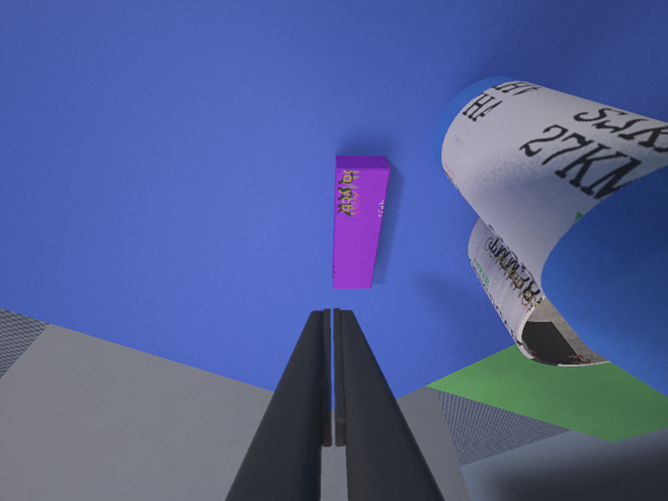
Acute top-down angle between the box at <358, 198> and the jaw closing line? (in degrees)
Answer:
88
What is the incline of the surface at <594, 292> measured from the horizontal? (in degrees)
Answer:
90
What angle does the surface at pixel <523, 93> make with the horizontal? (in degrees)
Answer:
90
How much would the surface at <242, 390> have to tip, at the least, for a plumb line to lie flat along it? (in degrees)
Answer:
0
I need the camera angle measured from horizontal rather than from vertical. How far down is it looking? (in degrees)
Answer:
50
